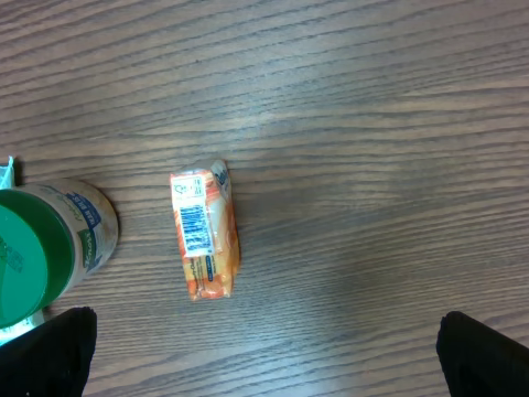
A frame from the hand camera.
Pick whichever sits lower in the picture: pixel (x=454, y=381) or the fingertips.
Pixel (x=454, y=381)
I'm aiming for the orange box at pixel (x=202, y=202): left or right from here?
left
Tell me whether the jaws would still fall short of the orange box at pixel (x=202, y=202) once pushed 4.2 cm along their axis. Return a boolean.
True
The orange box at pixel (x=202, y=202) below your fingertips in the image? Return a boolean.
False
